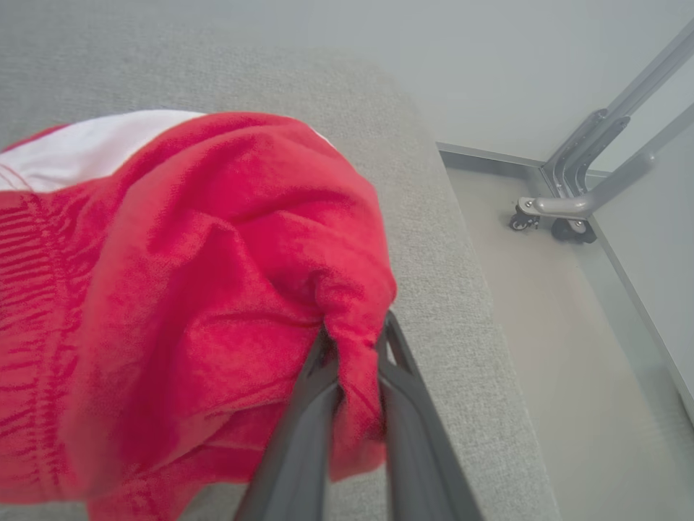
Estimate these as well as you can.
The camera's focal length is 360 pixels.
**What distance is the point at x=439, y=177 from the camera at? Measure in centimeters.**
Around 27.8 centimeters.

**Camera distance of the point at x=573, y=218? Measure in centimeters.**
Somewhere near 78.7 centimeters.

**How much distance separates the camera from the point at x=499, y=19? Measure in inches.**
23.1 inches, roughly.

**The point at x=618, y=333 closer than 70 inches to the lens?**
yes

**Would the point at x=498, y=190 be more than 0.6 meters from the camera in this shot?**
yes

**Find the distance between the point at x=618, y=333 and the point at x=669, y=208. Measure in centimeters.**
27.9 centimeters or so.

